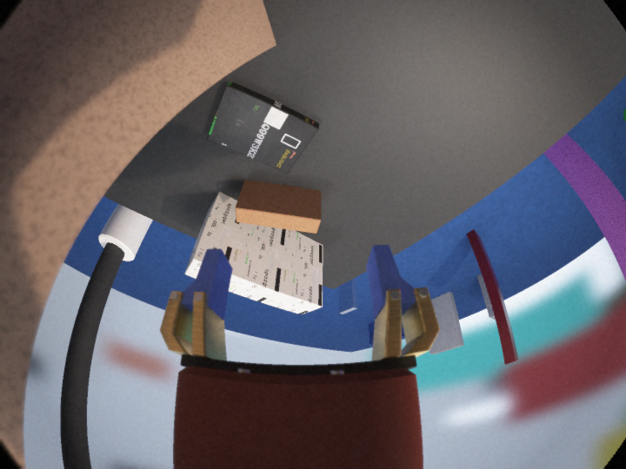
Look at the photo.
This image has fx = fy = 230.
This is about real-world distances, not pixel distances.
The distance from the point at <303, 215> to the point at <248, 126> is 101 mm.
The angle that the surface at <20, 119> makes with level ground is 90°.
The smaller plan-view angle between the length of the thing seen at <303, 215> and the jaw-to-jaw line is 12°.
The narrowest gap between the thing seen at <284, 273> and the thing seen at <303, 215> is 16 mm.
